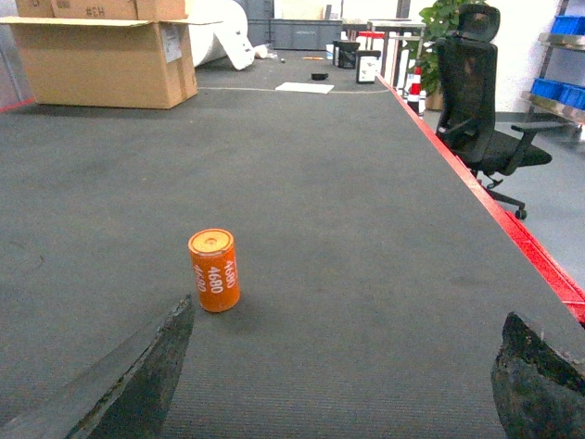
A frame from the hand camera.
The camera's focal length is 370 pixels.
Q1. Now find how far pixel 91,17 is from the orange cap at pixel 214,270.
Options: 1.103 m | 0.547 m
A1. 1.103 m

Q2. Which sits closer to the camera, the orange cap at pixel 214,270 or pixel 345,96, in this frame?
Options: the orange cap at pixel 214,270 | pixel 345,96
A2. the orange cap at pixel 214,270

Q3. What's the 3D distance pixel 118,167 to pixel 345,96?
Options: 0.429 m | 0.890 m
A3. 0.890 m

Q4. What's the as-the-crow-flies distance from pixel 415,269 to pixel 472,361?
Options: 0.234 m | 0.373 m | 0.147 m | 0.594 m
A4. 0.147 m

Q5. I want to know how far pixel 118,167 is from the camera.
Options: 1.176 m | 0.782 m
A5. 0.782 m

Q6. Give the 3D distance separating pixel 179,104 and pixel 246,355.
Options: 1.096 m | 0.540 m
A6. 1.096 m

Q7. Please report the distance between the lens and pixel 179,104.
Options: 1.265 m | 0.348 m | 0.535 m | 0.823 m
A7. 1.265 m

